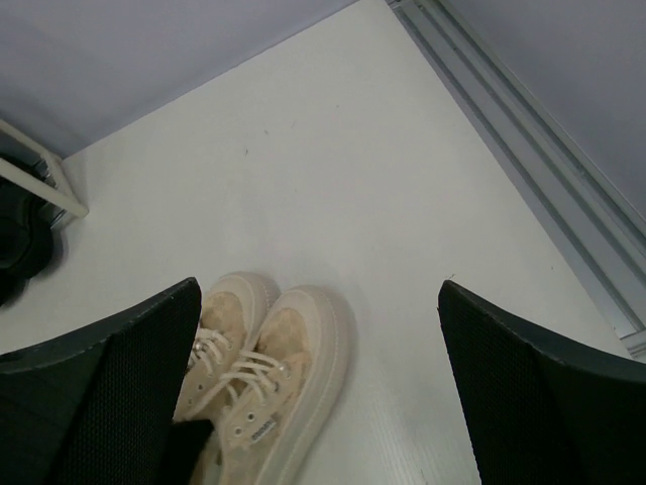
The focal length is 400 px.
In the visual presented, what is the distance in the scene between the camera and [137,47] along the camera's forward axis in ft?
2.060

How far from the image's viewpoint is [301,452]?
0.354 m

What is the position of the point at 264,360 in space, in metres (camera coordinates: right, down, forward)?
(-0.057, 0.113, 0.379)

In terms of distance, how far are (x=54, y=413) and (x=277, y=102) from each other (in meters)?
0.597

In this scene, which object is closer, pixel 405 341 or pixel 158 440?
pixel 158 440

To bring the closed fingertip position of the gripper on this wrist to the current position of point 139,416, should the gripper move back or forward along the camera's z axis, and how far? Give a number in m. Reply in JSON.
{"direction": "back", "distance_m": 0.047}

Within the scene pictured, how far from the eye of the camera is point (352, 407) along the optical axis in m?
0.394

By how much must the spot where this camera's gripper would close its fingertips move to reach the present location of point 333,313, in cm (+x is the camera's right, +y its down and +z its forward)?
(1.2, 5.5, 25.2)

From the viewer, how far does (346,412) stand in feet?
1.294

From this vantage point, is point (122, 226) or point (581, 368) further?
point (122, 226)

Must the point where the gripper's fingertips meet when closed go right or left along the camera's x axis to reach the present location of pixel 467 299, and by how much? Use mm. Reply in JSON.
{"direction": "right", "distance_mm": 47}

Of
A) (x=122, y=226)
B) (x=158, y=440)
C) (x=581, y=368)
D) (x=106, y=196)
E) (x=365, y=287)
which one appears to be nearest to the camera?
(x=581, y=368)

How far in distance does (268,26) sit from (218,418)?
0.604 meters

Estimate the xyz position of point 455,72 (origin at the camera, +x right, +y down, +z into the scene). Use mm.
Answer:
(177, -229, 531)

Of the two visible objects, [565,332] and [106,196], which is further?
[106,196]

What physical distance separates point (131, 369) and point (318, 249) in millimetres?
386

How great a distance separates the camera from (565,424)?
0.072 m

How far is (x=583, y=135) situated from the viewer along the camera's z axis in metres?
0.441

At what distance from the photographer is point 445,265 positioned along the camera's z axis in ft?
1.392

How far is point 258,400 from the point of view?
13.66 inches

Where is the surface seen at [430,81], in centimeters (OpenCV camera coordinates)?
(14.4, -21.8, 53.4)

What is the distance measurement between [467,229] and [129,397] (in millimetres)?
396

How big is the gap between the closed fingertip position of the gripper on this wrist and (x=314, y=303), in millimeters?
258

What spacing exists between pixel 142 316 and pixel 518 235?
398 millimetres

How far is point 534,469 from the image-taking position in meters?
0.083

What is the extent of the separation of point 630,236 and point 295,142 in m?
0.411

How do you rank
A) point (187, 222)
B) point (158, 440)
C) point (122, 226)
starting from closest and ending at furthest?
point (158, 440), point (187, 222), point (122, 226)
